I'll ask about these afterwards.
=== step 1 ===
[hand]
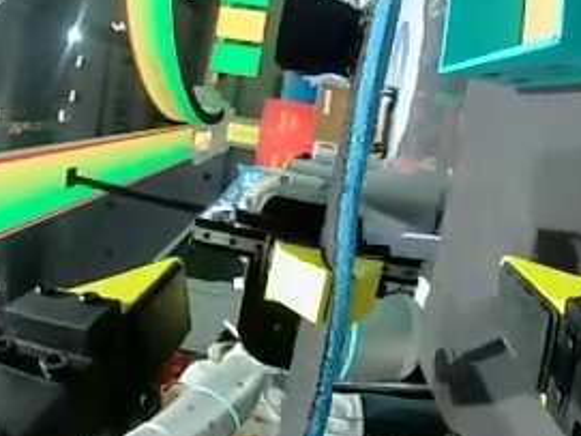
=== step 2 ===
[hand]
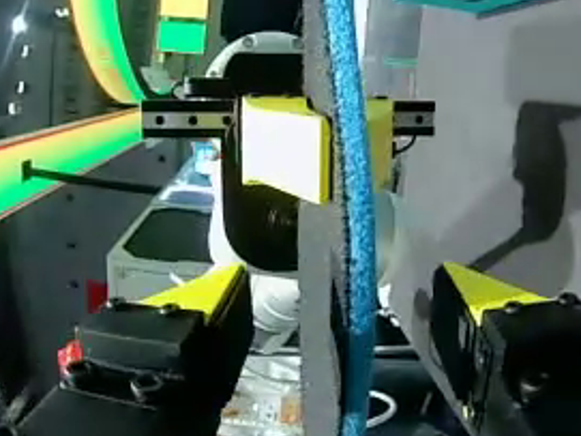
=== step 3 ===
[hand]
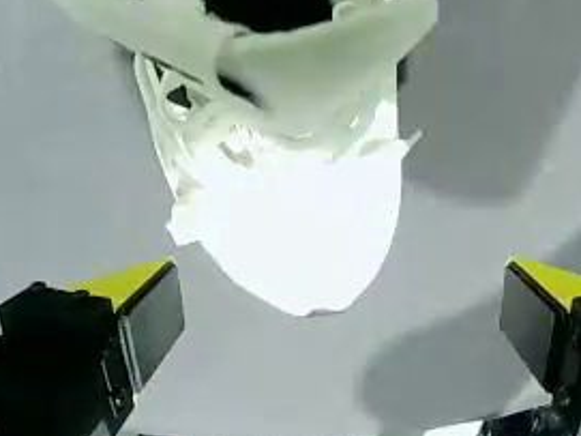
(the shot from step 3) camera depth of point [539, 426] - 1.3 m.
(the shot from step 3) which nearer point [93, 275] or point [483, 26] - Point [483, 26].
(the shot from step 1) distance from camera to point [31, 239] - 7.0 m.
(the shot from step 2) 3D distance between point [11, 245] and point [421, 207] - 8.1 m.
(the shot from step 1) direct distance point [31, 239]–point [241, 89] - 4.7 m.
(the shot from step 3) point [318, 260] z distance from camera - 0.2 m.
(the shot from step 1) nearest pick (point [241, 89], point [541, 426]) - Point [541, 426].
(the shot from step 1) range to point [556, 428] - 0.4 m.
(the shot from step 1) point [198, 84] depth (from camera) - 8.0 m.
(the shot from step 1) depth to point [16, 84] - 5.9 m.
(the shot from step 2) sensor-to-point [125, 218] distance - 7.8 m.
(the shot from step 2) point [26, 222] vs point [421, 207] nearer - Point [421, 207].
